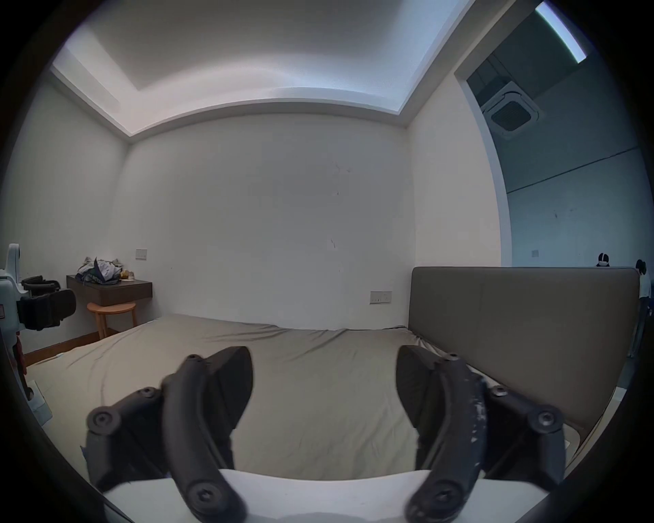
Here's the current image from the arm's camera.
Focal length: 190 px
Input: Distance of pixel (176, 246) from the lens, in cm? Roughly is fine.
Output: 130 cm.
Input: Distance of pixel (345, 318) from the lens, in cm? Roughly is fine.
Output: 143 cm.
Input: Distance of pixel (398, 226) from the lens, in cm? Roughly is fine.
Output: 148 cm.
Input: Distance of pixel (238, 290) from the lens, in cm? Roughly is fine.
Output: 135 cm.
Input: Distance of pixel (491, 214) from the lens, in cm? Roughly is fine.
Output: 71 cm.
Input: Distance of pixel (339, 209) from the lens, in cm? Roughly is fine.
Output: 144 cm.
